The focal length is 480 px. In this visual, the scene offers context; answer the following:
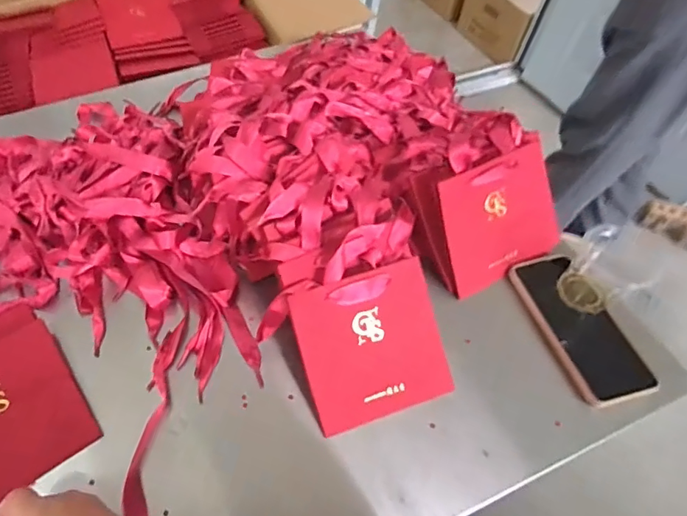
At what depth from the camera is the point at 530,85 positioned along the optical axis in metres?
2.02

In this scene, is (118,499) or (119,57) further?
(119,57)

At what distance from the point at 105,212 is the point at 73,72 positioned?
0.43m

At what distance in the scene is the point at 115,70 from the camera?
79.3 centimetres

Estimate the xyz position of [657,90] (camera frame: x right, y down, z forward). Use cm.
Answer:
(60.7, -33.0, 103.1)

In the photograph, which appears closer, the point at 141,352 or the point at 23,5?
the point at 141,352

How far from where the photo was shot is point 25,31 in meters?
0.82

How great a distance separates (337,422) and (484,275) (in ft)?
0.79

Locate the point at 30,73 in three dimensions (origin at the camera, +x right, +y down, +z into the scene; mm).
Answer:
(-552, -326, 768)

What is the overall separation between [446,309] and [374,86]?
0.31 meters

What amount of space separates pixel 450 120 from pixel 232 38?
509mm

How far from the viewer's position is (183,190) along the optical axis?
0.58 meters

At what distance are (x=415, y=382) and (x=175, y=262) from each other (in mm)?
293

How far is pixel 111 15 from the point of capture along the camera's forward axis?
2.881ft

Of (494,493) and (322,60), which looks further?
(322,60)

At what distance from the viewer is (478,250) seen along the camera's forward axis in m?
0.57

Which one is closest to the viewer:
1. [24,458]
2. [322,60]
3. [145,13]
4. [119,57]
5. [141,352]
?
[24,458]

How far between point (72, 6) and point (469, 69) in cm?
195.5

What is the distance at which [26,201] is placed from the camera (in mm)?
525

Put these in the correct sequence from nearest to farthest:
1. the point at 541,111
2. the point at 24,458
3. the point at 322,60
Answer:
the point at 24,458, the point at 322,60, the point at 541,111

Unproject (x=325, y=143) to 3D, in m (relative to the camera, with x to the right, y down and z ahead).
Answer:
(-0.021, -0.124, 0.517)

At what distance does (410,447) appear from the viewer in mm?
474

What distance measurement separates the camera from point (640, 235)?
69.14 inches
